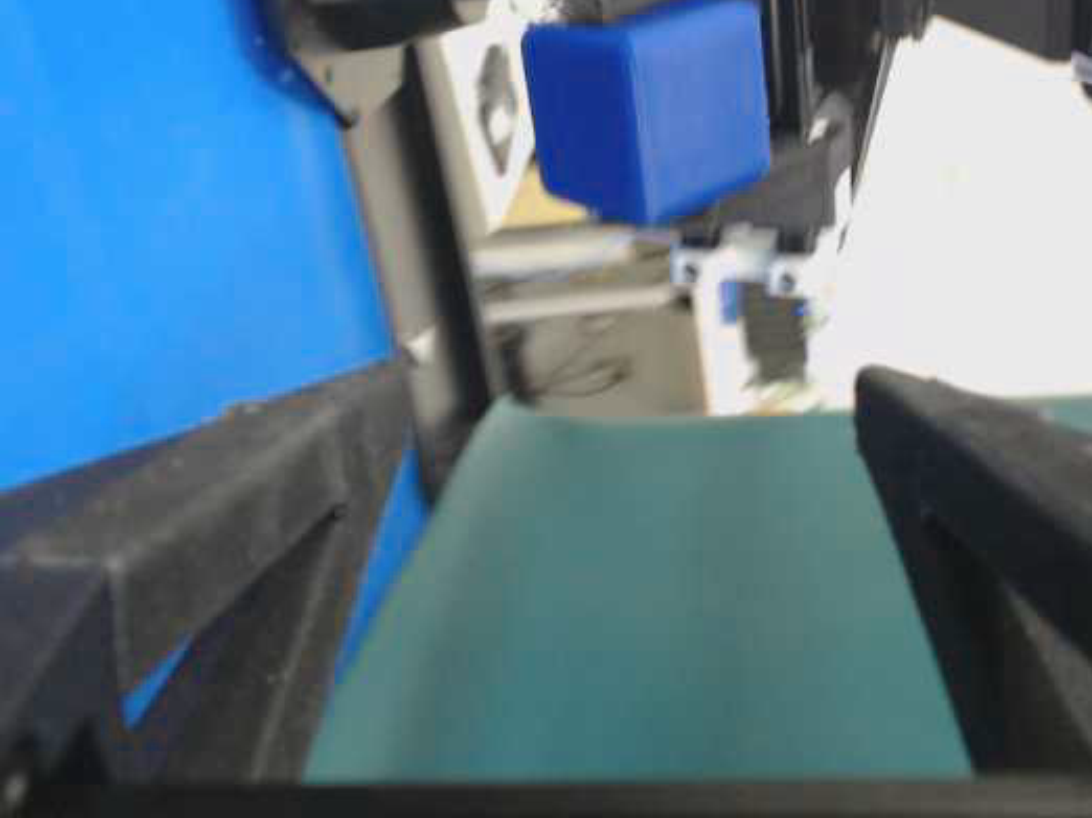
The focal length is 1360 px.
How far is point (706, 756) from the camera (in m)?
0.658
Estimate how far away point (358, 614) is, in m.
0.766
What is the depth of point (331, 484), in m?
0.129
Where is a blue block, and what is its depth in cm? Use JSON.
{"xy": [645, 103], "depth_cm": 27.3}
